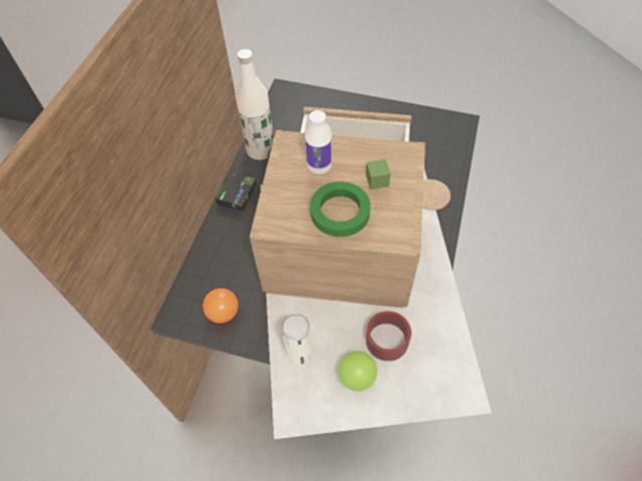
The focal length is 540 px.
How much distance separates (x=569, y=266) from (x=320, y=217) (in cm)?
159.7

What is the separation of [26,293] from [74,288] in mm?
1305

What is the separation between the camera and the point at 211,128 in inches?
62.00

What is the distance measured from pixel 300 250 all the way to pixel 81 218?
44.4 centimetres

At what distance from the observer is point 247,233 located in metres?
1.278

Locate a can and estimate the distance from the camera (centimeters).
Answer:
[297,339], 98.8 centimeters

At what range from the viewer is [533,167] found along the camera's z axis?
2.504m

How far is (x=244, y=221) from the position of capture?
1297 millimetres

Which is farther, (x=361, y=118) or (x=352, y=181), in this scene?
(x=361, y=118)

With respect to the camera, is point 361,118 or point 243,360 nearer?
point 361,118

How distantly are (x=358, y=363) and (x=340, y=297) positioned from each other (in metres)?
0.184

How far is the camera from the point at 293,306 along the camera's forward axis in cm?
117.0

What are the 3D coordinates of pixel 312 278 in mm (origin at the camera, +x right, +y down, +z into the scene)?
(-17, 77, 1102)

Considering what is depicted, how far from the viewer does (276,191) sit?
106.7 cm

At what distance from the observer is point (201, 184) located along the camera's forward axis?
1.594m

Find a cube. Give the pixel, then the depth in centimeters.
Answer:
(377, 173), 103.5 centimeters

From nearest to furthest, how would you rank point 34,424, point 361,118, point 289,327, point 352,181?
point 289,327
point 352,181
point 361,118
point 34,424

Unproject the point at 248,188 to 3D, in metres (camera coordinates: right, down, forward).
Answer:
(-0.178, -0.127, 1.319)

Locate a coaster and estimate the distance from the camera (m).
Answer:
(434, 194), 1.324 m

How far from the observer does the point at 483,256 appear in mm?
2246
